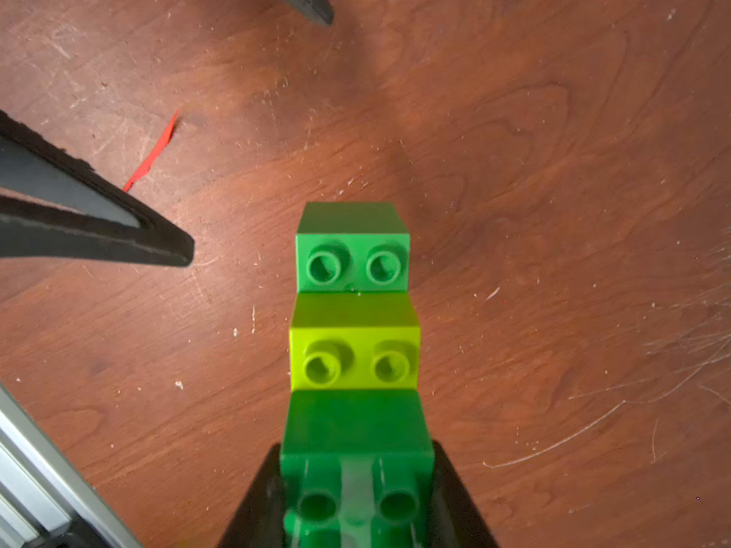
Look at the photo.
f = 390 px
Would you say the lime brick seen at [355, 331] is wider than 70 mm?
no
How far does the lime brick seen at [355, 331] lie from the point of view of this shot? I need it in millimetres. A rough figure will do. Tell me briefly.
Somewhere near 94 mm.
